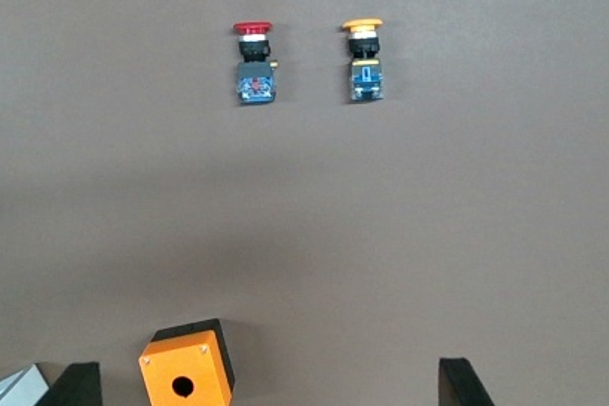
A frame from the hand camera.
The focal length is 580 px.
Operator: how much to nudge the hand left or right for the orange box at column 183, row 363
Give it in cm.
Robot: Looks like 10.9 centimeters left.
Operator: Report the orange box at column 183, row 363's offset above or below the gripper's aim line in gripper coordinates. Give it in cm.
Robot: It's 18.6 centimeters down.
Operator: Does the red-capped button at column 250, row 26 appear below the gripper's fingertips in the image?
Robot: Nope.
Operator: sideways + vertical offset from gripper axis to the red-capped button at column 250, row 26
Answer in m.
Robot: You'd move 0.041 meters left and 0.143 meters up.
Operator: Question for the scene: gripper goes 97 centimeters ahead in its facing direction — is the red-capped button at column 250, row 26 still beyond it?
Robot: nope
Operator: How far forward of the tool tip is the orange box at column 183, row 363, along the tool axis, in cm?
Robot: Looks like 38.5 centimeters.
